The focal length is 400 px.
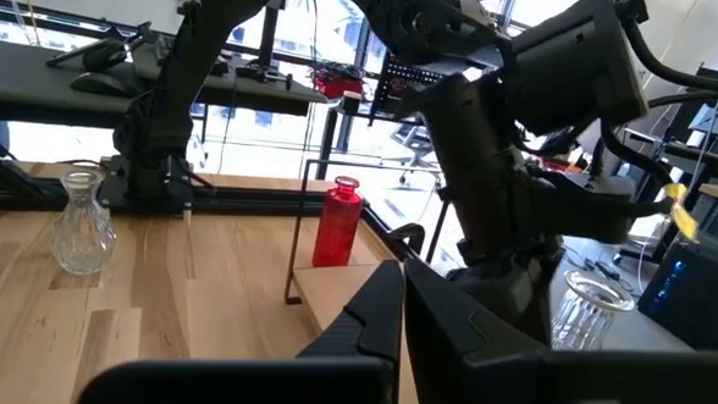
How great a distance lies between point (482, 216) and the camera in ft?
0.863

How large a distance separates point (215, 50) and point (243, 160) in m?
2.871

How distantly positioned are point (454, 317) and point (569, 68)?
203 millimetres

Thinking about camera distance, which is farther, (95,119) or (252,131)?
(252,131)

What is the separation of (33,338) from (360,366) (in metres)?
0.448

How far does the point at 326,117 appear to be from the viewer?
9.506 feet

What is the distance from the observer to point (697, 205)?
104.32 inches

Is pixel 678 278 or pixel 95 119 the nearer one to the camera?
pixel 95 119

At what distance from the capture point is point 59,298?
0.408 m

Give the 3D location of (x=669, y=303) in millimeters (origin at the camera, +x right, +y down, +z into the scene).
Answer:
(1959, 639, 2432)

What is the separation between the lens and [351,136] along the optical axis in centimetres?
379.1

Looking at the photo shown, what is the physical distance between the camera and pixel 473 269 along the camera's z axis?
254 millimetres

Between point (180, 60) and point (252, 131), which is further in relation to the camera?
point (252, 131)

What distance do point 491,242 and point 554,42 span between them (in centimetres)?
12.8

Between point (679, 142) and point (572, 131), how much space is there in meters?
3.814

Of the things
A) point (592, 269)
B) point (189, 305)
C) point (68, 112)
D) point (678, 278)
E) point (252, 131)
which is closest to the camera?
point (189, 305)

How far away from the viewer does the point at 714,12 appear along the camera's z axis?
357.8cm

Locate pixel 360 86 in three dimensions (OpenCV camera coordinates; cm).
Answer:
(1.5, -79.9, 275.1)

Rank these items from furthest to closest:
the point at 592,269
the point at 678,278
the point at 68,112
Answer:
the point at 592,269
the point at 678,278
the point at 68,112

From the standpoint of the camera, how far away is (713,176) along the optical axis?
2704 millimetres

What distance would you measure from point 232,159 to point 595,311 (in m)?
3.181

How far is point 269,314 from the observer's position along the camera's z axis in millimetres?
457

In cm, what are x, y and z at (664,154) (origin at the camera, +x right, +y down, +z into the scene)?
(245.0, -38.1, 311.0)
